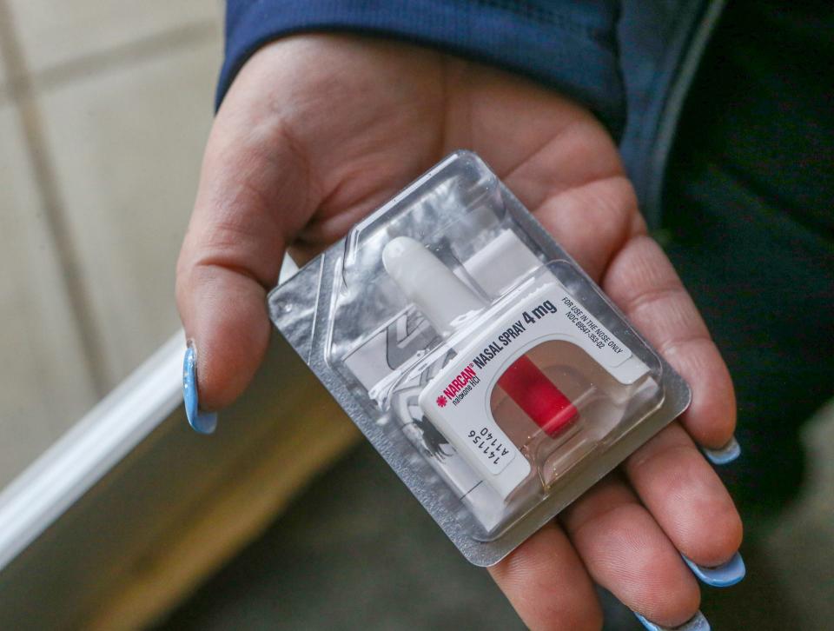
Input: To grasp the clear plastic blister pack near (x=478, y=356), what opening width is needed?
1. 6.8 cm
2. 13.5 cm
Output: 1
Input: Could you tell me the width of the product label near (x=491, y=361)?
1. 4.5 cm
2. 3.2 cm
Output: 1
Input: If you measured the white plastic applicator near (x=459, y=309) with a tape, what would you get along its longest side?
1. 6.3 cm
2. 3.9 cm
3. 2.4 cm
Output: 1
